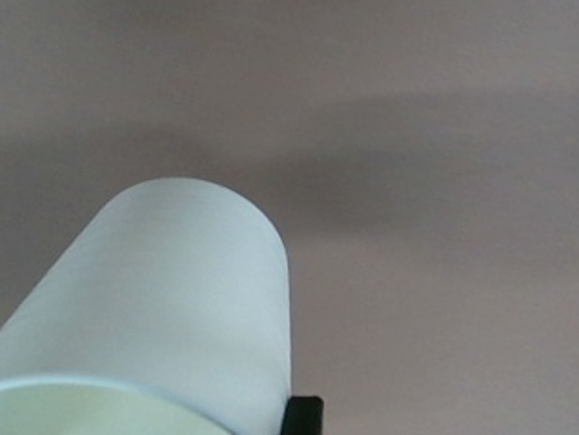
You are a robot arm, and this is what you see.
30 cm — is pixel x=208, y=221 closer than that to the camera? Yes
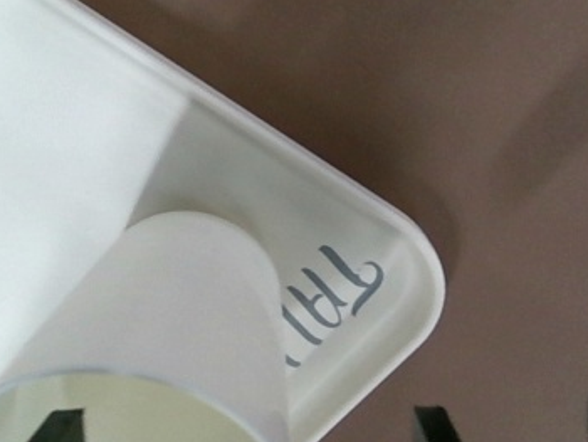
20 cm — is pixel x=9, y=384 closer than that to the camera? Yes
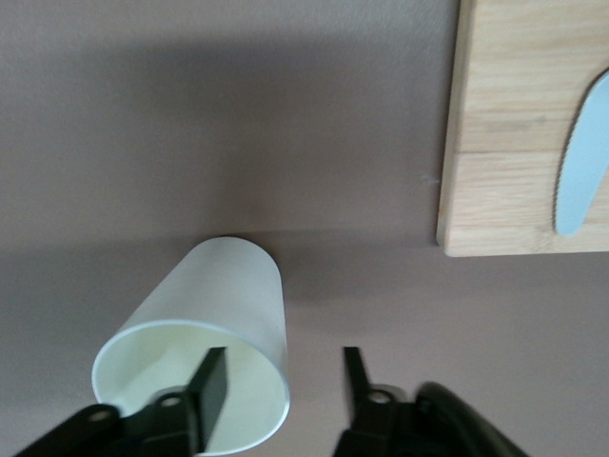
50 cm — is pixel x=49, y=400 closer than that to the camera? Yes
